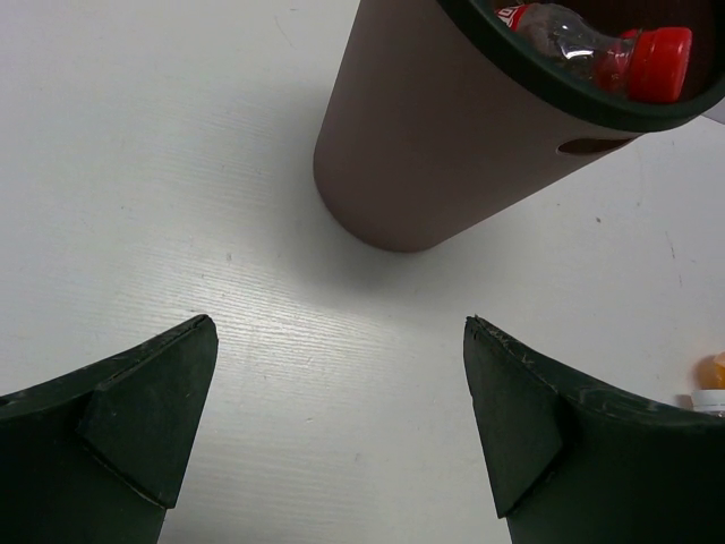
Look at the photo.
| the red cap located at [659, 65] L/R | right |
